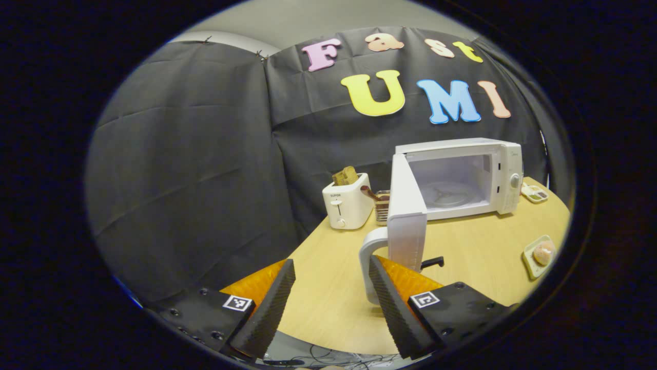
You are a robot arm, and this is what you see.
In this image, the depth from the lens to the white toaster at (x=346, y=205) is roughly 541 mm.
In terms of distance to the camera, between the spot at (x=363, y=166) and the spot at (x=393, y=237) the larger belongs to the spot at (x=363, y=166).
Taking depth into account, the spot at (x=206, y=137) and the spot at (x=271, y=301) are 809 mm apart.
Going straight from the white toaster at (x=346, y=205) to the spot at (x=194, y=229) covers 665 mm.
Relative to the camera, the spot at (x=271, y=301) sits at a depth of 71 mm.
